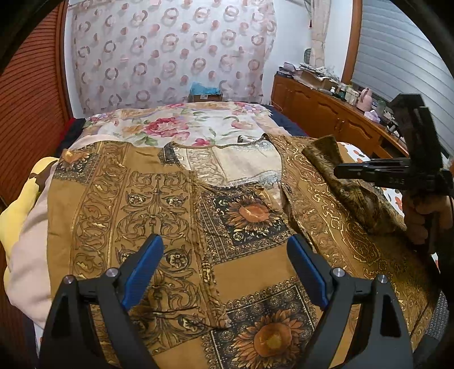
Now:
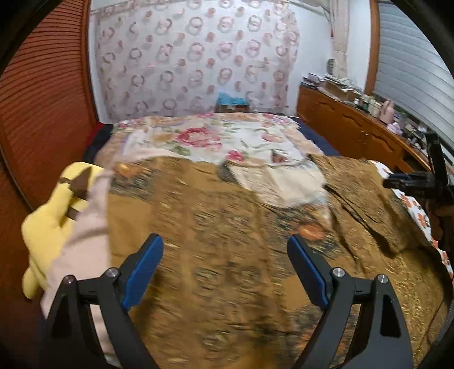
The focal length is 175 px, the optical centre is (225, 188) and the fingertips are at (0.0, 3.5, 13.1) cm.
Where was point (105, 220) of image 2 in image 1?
[47, 204]
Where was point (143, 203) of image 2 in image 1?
[79, 185]
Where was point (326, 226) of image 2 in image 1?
[274, 207]
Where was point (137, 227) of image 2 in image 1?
[70, 208]
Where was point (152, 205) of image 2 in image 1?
[86, 187]
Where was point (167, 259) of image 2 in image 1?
[94, 238]
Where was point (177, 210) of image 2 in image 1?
[111, 192]
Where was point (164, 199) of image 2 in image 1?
[98, 181]
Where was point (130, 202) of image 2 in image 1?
[67, 185]
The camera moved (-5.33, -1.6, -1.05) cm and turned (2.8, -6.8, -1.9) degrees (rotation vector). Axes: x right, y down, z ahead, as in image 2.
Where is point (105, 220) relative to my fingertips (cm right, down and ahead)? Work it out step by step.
In image 1: (47, 204)
Lens distortion: too large to triangulate
Depth ≈ 14.7 cm
Right of the camera ≈ -12.4 cm
Down from the camera ≈ 3.3 cm
From the fingertips = (right, down, depth) − fingertips = (-12.4, 3.3, 14.7) − (0.0, 3.5, 13.1) = (-12.4, -0.2, 1.6) cm
Between the fingers? no
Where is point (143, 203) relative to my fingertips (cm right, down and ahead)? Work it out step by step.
In image 1: (79, 185)
Lens distortion: too large to triangulate
Depth ≈ 17.1 cm
Right of the camera ≈ -8.7 cm
Down from the camera ≈ 1.6 cm
From the fingertips = (right, down, depth) − fingertips = (-8.7, 1.6, 17.1) − (0.0, 3.5, 13.1) = (-8.7, -1.9, 4.0) cm
Between the fingers? no
